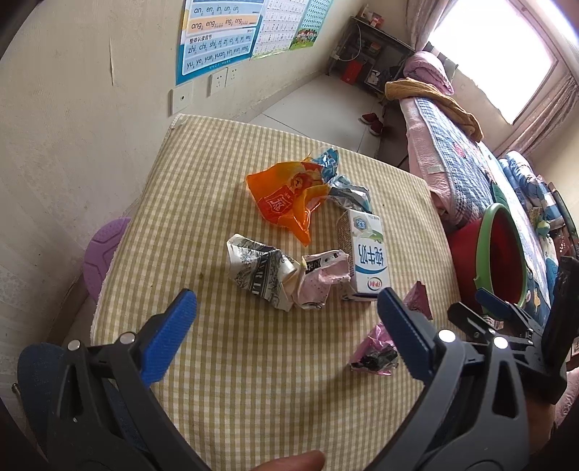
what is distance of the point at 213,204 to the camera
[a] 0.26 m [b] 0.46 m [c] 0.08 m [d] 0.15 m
[a] 0.26 m
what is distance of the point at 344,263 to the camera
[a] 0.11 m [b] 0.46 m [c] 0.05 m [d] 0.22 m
[d] 0.22 m
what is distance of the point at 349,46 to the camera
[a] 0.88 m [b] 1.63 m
[b] 1.63 m
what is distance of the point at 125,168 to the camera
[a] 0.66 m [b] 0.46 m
[b] 0.46 m
